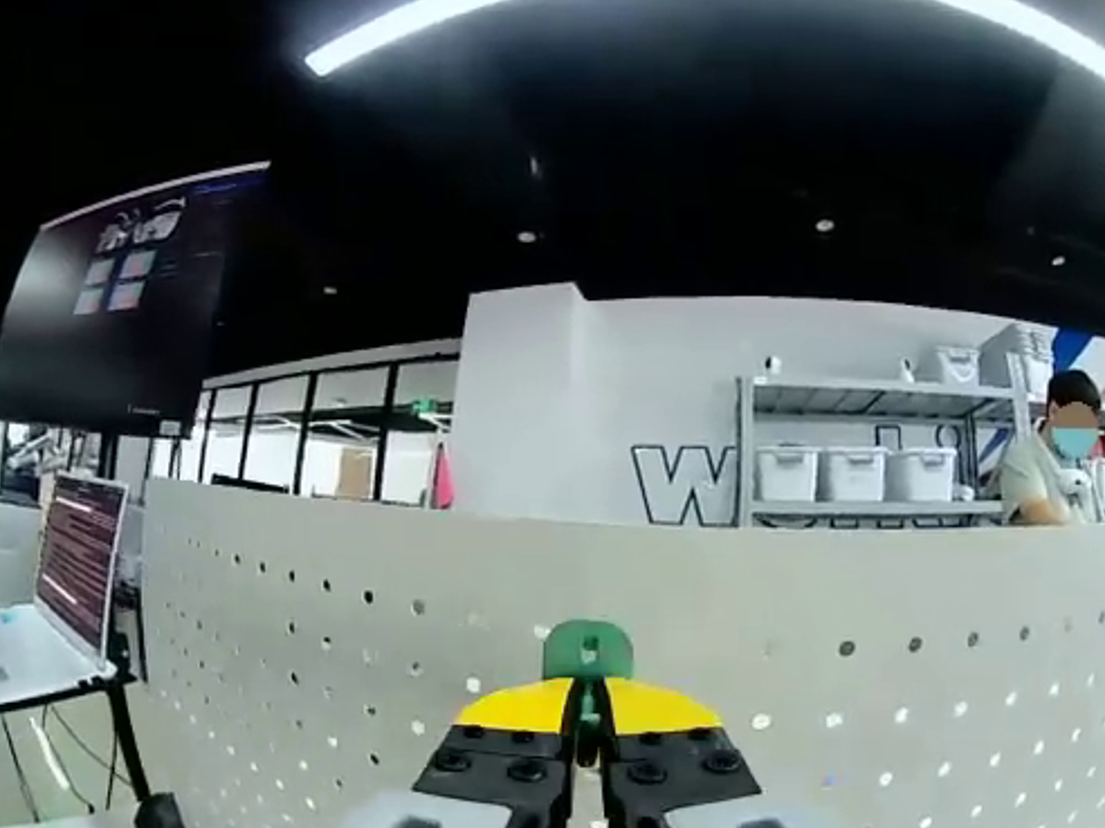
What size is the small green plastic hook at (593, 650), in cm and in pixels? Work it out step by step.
Physical size ~ 2.4 cm
Edges: (544, 650), (632, 650)
Apparent size = 632 - 544 = 88 px
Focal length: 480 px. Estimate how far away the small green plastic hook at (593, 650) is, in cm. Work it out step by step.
Depth = focal length * physical size / apparent size = 480 * 2.4 / 88 = 13.1 cm
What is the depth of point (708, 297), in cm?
272.3
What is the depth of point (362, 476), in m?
3.812
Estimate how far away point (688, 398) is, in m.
2.624
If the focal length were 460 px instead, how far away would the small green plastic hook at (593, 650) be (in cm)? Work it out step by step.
Depth = focal length * physical size / apparent size = 460 * 2.4 / 88 = 12.5 cm
